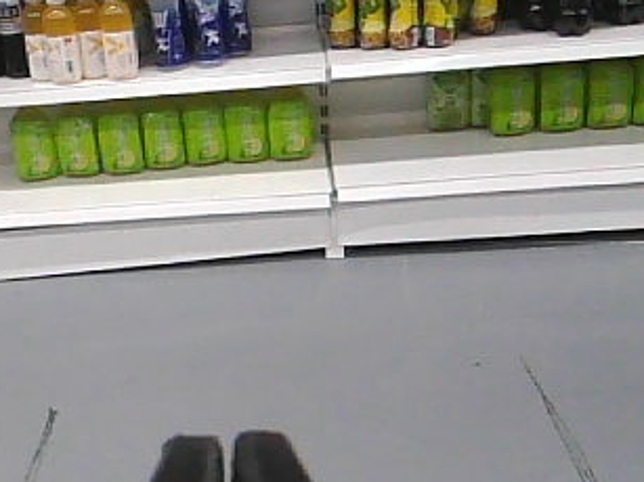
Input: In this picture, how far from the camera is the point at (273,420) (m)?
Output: 1.7
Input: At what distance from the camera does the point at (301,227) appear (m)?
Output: 2.3
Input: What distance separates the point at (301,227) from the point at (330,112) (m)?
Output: 0.4
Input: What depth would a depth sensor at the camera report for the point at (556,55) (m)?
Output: 2.2
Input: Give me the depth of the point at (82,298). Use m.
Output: 2.2
